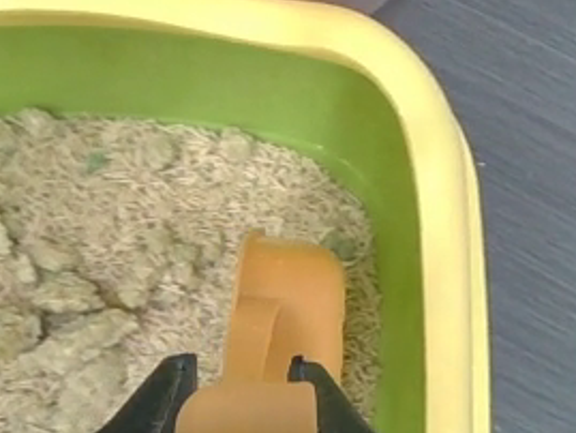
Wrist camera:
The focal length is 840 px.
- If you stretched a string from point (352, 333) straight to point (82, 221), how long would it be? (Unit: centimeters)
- 12.3cm
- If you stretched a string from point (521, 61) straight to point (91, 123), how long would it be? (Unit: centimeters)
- 20.0cm
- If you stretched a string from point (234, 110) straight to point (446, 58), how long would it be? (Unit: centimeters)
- 11.0cm
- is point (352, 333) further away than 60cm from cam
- No
